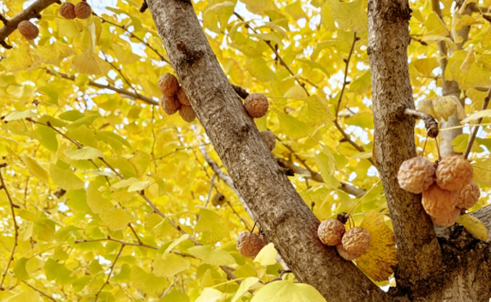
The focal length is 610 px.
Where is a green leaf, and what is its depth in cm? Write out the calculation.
Pixel: (211, 255)
Endpoints: (187, 249), (234, 261)
Span in the image = √((234 - 187)² + (261 - 249)²) = 49 px
Actual span ≈ 4.3 cm
Depth = focal length · actual span / span in the image = 610 · 4.3 / 49 = 53.5 cm
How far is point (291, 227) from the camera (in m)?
0.461
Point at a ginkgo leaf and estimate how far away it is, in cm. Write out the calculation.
Pixel: (378, 248)
Endpoints: (376, 210), (380, 280)
Span in the image = √((380 - 376)² + (280 - 210)²) = 70 px
Actual span ≈ 5.6 cm
Depth = focal length · actual span / span in the image = 610 · 5.6 / 70 = 48.8 cm
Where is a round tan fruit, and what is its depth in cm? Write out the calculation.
Pixel: (453, 173)
Endpoints: (436, 181), (470, 164)
Span in the image = √((470 - 436)² + (181 - 164)²) = 38 px
Actual span ≈ 2.5 cm
Depth = focal length · actual span / span in the image = 610 · 2.5 / 38 = 40.1 cm
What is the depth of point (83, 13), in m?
0.708
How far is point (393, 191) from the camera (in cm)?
45.6
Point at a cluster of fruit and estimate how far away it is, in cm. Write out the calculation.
Pixel: (441, 186)
Endpoints: (401, 164), (475, 204)
Span in the image = √((475 - 401)² + (204 - 164)²) = 84 px
Actual span ≈ 5.6 cm
Depth = focal length · actual span / span in the image = 610 · 5.6 / 84 = 40.7 cm
